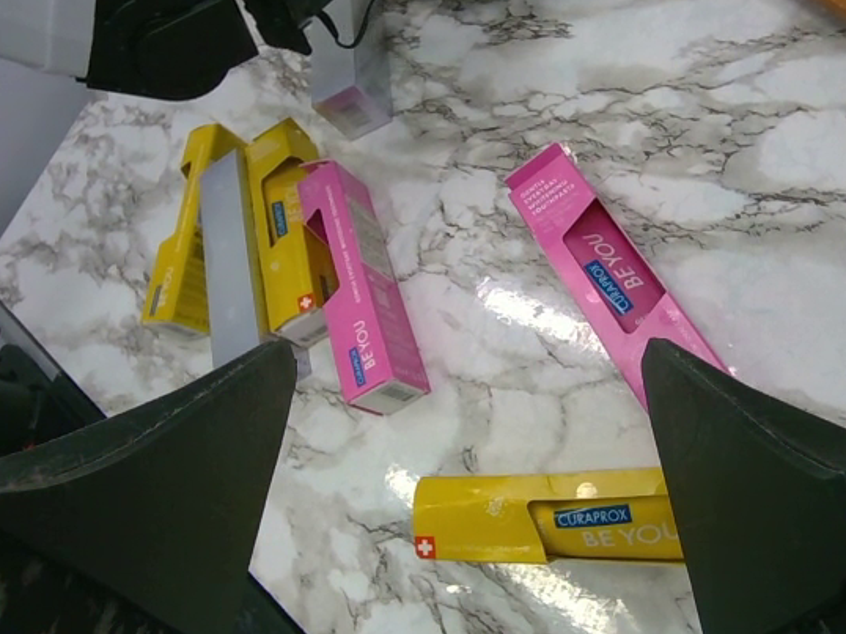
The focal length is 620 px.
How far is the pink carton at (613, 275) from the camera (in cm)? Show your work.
Physical size ≈ 3.8 cm
Opposite edges: (578, 302), (640, 256)
Size in pixels = √((640 − 578)² + (302 − 256)²) = 77 px
Depth = focal length × physical size / size in pixels = 620 × 3.8 / 77 = 30.6 cm
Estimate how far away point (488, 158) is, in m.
0.384
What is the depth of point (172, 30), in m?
0.299
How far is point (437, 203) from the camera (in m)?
0.389
